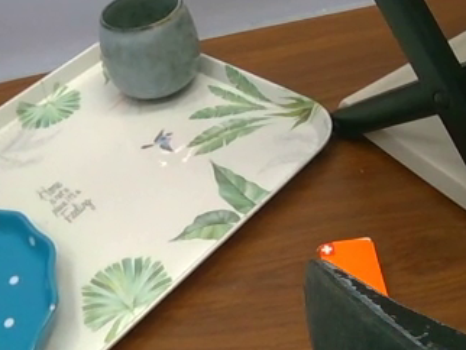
With x increasing rightward, is the step dx from the image centre to the round grey-green glazed mug positive?
Answer: No.
When adding a border on one side to centre the round grey-green glazed mug, which side is left without a border, left or right?
Answer: Right.
